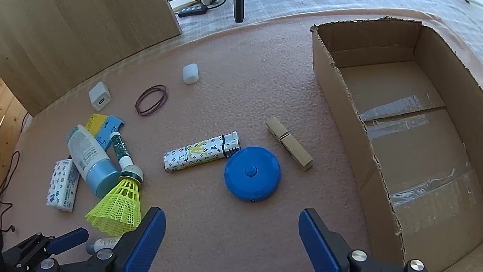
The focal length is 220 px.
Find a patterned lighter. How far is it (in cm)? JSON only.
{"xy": [202, 151], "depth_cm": 21.5}
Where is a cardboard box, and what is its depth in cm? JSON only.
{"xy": [340, 105], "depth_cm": 16.6}
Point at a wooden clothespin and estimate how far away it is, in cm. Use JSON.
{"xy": [288, 148], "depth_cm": 19.0}
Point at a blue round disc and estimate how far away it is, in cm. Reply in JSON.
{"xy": [252, 169], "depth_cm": 18.9}
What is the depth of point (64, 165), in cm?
25.2
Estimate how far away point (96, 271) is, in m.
0.059
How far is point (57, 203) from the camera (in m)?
0.226
